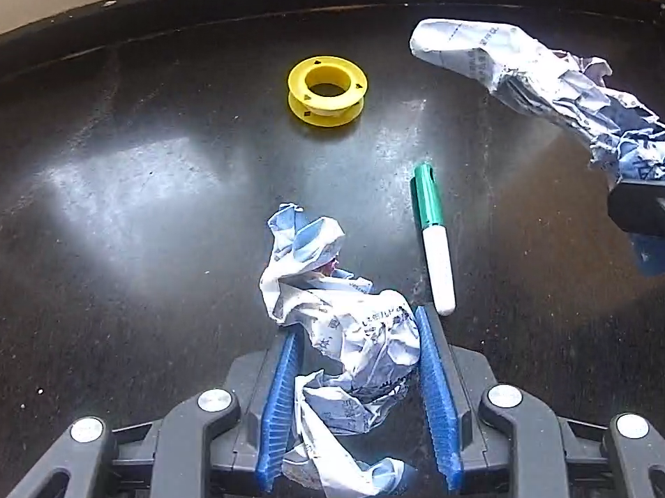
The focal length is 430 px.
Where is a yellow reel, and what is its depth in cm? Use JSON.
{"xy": [329, 86], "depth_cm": 30.9}
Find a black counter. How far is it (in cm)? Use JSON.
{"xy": [4, 248], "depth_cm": 22.0}
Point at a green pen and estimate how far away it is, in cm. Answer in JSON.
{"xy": [433, 241], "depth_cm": 24.7}
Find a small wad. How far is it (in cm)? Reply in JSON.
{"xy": [346, 353], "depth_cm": 10.3}
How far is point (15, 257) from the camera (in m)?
0.218
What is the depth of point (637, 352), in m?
0.235
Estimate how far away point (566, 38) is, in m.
0.403
